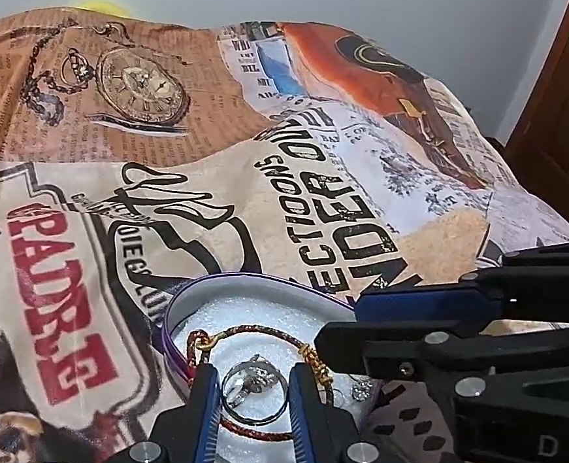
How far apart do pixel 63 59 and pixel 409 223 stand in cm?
40.8

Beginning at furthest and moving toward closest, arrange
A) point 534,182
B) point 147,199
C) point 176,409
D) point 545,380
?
point 534,182 > point 147,199 > point 176,409 > point 545,380

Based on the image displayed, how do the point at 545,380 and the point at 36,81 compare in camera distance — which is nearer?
the point at 545,380

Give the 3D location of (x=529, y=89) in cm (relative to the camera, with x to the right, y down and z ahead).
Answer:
(134.0, -80.8, 180.5)

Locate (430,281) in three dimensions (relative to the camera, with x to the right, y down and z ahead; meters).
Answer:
(0.090, 0.029, 0.233)

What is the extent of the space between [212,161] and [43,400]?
291 mm

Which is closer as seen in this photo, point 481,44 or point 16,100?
point 16,100

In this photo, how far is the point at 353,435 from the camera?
0.085 m

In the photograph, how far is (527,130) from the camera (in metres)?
1.871

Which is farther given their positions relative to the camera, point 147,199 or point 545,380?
point 147,199

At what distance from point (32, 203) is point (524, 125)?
2280mm

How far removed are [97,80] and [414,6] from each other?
4.731ft

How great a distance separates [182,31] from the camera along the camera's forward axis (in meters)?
0.632

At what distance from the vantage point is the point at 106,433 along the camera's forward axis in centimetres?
14.9

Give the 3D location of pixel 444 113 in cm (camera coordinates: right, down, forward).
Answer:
(26.7, -20.1, 61.4)

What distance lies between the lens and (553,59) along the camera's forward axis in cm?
161.3

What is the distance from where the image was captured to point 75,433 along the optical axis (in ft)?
0.466

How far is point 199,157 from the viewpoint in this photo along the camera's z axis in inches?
16.87

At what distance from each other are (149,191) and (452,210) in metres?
0.240

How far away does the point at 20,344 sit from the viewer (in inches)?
6.15

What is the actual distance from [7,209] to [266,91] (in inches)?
16.18

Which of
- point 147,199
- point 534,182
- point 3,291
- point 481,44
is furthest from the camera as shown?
point 534,182

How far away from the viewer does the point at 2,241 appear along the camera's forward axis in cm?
19.0
